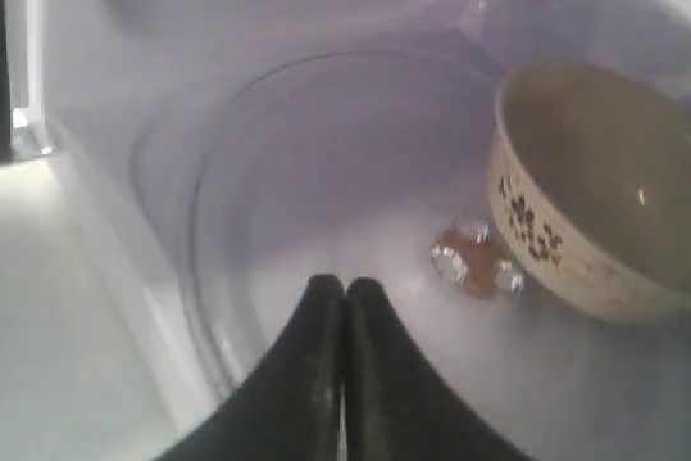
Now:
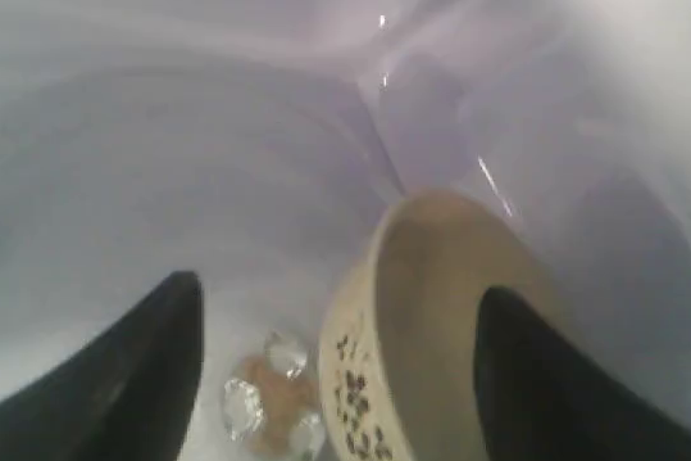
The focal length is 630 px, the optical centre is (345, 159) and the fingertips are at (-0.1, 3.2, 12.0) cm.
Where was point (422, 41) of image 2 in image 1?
out of view
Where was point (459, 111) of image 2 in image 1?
[551, 7]
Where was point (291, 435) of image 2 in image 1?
[496, 280]
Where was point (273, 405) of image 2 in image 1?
[472, 258]
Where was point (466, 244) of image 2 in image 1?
[583, 101]
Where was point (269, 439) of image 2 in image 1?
[479, 283]
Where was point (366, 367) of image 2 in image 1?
[520, 186]
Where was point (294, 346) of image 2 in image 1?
[475, 221]
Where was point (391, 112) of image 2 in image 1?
[496, 35]
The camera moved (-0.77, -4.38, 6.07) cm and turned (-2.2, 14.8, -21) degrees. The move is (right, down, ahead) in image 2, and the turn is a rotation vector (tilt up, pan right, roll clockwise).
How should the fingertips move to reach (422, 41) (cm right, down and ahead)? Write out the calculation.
Same point in image 1: out of view, so can't triangulate
Estimated depth ≈ 29.5 cm
Right of the camera = (x - centre x) × depth / focal length = (422 - 345) × 29.5 / 630 = 3.6 cm
Down from the camera = (y - centre y) × depth / focal length = (41 - 159) × 29.5 / 630 = -5.5 cm
Offset = (right, down, depth) - fingertips = (3.6, -5.5, 29.5) - (-0.1, 3.2, 12.0) = (3.7, -8.7, 17.5) cm
Between the fingers? no
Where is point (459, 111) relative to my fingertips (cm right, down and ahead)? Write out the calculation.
Same point in image 1: (551, 7)
Lens distortion: small
Without the rotation = (551, 7) rotated by (2.2, -14.8, 21) degrees = (428, 43)
Shift in y = 43 - 111 = -68 px
Pixels from centre = 43 - 159 = -116 px
Depth = (focal length × move down - pixels from centre × move ahead) / shift = (630 × (-4.38) - (-116) × 6.07) / (-68) = (-2759.4 - (-704.12)) / (-68) = -2055.28 / (-68) = 30.2 cm
Right of the camera = (x - centre x) × depth / focal length = (459 - 345) × 30.2 / 630 = 5.5 cm
Down from the camera = (y - centre y) × depth / focal length = (111 - 159) × 30.2 / 630 = -2.3 cm
Offset = (right, down, depth) - fingertips = (5.5, -2.3, 30.2) - (-0.1, 3.2, 12.0) = (5.6, -5.5, 18.2) cm
Between the fingers? no
